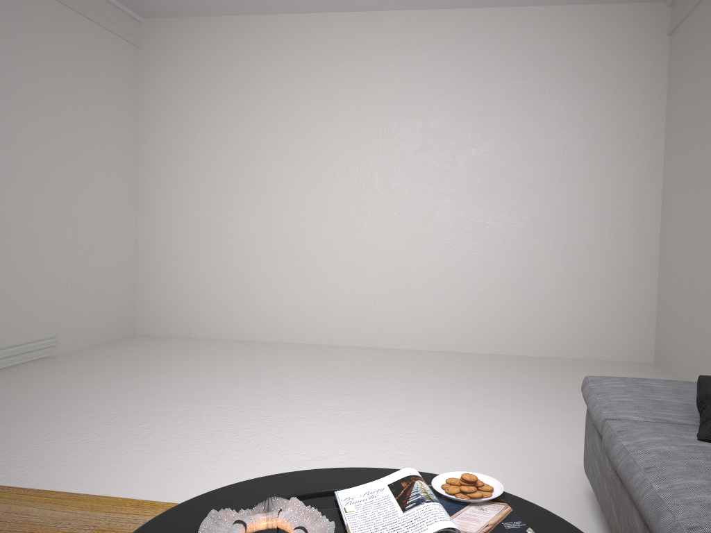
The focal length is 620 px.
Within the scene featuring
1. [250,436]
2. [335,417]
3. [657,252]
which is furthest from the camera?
[657,252]

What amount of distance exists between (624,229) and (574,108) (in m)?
1.19

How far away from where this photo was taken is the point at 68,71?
5189 mm

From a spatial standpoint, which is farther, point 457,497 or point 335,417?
point 335,417

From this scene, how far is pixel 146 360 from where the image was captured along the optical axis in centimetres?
505

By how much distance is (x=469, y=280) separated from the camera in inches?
228

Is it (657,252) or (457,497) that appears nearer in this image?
(457,497)

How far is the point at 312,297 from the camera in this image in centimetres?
605

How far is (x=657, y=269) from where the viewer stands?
18.1 ft

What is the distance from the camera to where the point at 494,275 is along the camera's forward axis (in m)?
5.76

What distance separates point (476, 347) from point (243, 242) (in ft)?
8.24

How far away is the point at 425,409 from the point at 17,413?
7.75 ft

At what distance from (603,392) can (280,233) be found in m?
4.23

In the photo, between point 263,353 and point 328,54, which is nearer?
point 263,353

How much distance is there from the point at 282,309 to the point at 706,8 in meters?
4.39

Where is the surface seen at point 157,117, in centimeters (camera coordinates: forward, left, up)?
(624, 225, 152)

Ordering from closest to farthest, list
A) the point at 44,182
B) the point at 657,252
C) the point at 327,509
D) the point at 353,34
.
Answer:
the point at 327,509 < the point at 44,182 < the point at 657,252 < the point at 353,34

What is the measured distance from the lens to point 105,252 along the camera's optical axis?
19.0ft

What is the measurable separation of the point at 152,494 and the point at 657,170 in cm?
489

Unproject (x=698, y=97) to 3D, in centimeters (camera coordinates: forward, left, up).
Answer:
(466, -241, 129)

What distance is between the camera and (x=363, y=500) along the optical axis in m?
1.36

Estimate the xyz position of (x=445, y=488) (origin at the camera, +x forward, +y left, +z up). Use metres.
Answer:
(1.43, -0.15, -0.51)

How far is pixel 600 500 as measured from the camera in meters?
2.13
